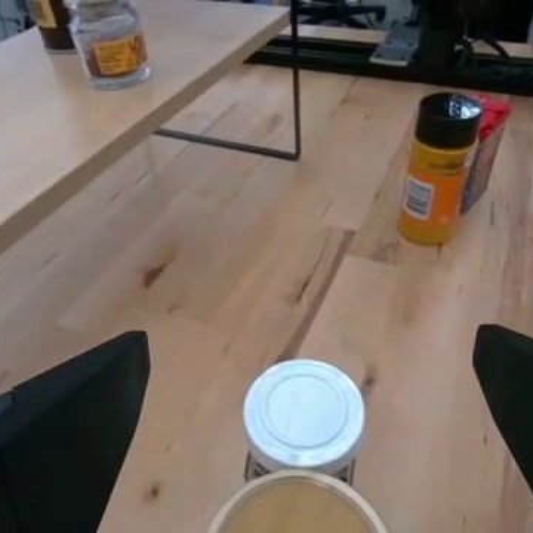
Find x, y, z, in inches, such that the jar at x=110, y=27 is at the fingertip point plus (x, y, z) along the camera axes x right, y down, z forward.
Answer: (-4.0, -6.3, 6.5)
